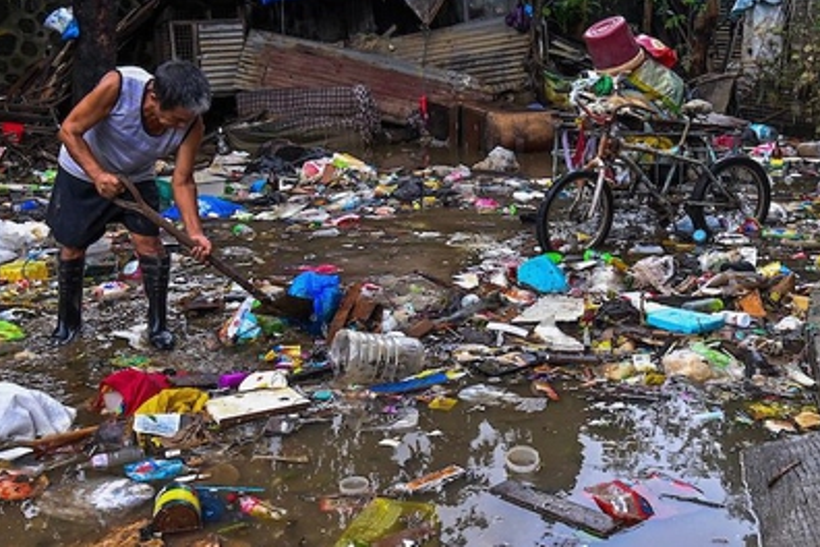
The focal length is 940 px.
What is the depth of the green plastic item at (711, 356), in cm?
394.5
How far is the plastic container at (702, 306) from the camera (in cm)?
469.9
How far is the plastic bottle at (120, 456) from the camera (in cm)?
324.8
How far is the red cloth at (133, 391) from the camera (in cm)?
377.5
